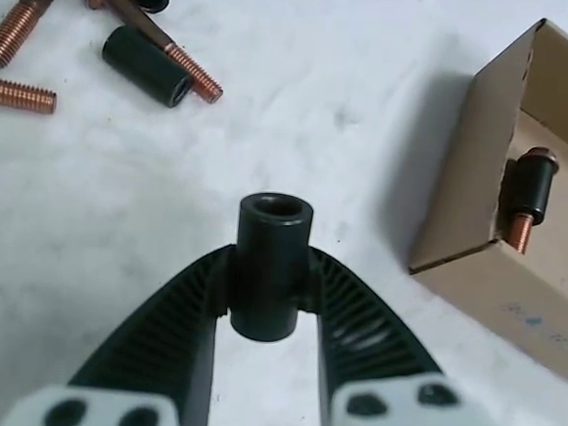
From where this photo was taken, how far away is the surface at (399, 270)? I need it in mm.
about 193 millimetres

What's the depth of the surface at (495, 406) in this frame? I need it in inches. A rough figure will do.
about 7 inches

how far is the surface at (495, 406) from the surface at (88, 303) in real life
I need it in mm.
about 160 millimetres

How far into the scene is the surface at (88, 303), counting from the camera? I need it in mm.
about 150 millimetres

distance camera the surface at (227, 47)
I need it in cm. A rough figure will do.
about 22 centimetres

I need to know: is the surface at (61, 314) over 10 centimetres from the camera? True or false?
true

